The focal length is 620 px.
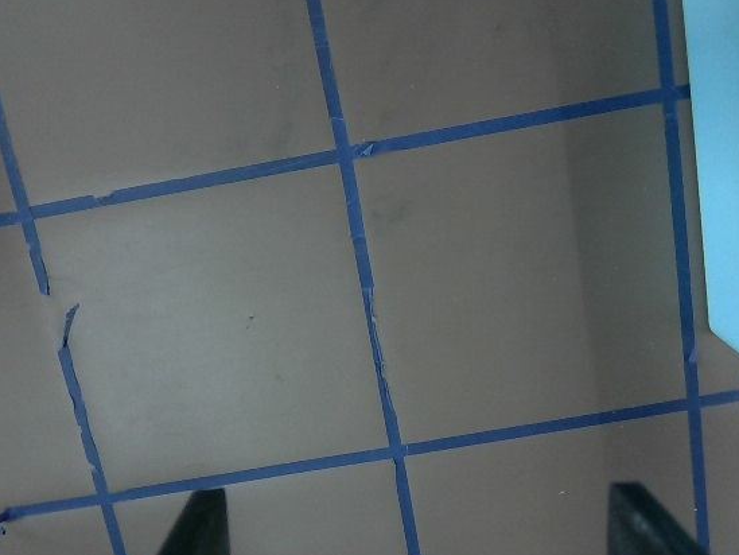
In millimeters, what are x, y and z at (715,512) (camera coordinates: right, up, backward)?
(289, -196, -518)

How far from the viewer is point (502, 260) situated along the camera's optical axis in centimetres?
47.5

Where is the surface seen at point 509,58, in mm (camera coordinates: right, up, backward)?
(100, 157, -444)

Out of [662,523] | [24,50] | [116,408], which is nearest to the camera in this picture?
[662,523]

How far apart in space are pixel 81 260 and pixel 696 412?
50.0 cm

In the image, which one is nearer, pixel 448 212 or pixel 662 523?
pixel 662 523

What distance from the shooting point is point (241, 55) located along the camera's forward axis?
446 mm

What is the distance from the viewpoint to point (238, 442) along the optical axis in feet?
1.675

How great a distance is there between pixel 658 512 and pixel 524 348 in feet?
1.202

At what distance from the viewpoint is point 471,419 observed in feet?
1.651

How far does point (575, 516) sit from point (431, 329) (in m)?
0.204

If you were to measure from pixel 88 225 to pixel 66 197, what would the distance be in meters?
0.026

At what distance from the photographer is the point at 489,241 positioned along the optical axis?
472 millimetres

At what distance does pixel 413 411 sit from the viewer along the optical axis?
0.502 m

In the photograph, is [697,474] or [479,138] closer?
[479,138]

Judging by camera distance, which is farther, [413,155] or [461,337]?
[461,337]

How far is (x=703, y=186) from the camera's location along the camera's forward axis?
449 millimetres

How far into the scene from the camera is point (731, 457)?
0.507 meters

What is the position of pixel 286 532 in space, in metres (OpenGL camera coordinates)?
(-0.070, -0.215, -0.528)

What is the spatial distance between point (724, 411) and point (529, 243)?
0.700 feet

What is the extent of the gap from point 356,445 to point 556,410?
0.164 metres

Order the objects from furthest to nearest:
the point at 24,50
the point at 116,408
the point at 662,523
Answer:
1. the point at 116,408
2. the point at 24,50
3. the point at 662,523

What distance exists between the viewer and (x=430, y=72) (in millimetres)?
446
